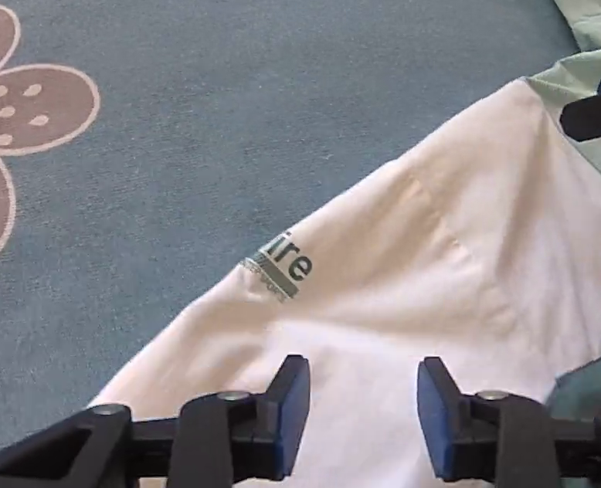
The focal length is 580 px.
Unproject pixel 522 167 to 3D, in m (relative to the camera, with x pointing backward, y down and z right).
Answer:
(-0.246, -0.035, 0.099)

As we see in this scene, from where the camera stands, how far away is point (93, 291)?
0.211m

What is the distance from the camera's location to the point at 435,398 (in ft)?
0.387

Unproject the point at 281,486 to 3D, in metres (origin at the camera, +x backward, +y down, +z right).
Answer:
(-0.172, 0.076, -0.007)

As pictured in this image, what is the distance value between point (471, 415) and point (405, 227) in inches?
4.61

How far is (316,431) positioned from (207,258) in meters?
0.080

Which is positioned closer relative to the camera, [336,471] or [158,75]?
[336,471]

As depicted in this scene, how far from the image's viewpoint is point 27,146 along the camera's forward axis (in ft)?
0.774

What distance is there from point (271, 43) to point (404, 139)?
0.085m

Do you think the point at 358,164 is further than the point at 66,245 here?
Yes

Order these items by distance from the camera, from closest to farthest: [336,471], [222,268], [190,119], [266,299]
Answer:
[336,471]
[266,299]
[222,268]
[190,119]

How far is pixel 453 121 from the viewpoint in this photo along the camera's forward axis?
9.87 inches

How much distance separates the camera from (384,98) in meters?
0.275

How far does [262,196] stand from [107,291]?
7.4cm

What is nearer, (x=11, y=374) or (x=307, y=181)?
(x=11, y=374)

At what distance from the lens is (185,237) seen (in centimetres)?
22.6

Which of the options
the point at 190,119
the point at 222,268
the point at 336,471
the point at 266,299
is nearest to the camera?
the point at 336,471

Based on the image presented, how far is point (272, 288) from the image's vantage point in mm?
198

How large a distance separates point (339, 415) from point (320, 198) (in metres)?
0.096

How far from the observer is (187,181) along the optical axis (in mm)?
238

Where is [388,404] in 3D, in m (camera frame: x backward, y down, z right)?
(-0.185, 0.053, 0.028)

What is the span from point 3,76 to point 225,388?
7.51 inches

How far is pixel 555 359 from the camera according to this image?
0.204 m
